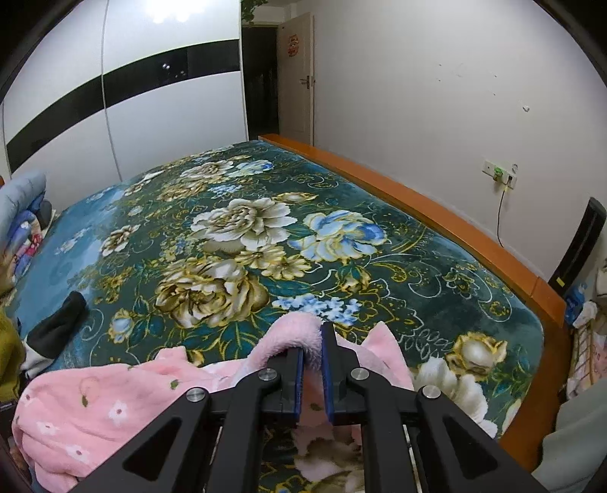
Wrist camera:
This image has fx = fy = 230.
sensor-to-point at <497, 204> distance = 1102 mm
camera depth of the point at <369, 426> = 55 mm
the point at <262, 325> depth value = 336 mm
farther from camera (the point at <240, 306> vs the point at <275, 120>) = The point at <275, 120>
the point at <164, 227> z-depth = 565 mm
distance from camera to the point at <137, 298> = 375 mm
